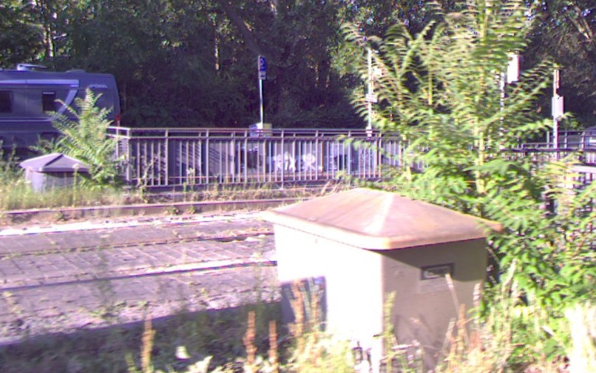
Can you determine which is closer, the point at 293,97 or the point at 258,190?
the point at 258,190

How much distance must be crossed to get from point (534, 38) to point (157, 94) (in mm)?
21442

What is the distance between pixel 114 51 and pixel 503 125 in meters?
22.1

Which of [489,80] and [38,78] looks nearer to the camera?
[489,80]

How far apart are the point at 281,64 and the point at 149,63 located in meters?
5.55

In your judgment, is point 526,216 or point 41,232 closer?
point 526,216

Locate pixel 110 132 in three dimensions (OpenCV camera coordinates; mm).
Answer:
(-3082, -874, 12013)

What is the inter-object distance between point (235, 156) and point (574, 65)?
26299 mm

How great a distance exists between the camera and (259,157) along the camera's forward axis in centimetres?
1251

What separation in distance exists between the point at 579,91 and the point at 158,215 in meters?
31.6

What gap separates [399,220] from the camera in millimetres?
3945

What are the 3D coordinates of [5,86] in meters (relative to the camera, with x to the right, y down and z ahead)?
(-7.06, -2.32, 17.55)

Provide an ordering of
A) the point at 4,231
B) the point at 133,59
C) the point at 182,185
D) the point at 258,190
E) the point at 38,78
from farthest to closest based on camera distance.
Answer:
the point at 133,59 → the point at 38,78 → the point at 182,185 → the point at 258,190 → the point at 4,231

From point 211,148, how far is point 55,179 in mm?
4056

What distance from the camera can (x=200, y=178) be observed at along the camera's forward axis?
12.0 m

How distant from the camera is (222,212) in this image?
37.0 feet

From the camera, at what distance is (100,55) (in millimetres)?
24295

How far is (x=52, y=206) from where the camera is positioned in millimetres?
10395

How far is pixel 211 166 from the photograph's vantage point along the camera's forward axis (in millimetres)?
14641

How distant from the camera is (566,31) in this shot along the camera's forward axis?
39.0 meters

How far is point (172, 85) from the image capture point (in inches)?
1058

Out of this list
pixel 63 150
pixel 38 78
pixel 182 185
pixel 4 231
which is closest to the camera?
pixel 4 231

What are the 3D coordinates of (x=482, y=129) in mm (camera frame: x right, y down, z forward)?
(1154, -341, 4521)
